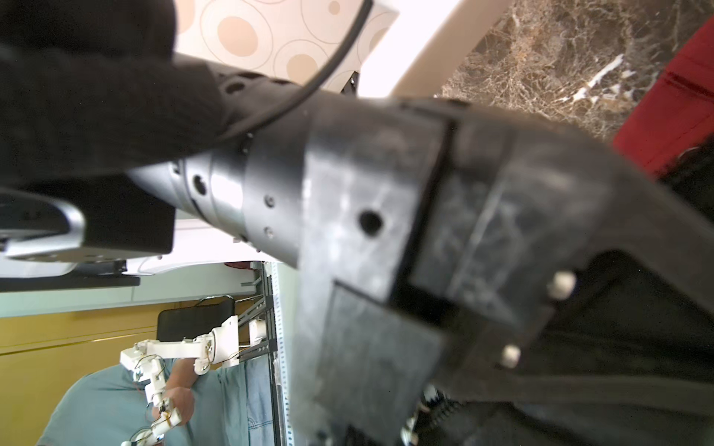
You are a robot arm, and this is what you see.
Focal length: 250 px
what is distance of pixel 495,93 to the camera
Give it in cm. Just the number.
28.4
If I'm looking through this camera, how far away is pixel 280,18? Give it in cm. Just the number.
38.6
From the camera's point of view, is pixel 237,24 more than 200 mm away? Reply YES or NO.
YES.
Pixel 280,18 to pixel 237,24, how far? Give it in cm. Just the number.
6.6
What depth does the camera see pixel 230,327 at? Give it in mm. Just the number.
873
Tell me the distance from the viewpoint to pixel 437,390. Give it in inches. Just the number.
2.7
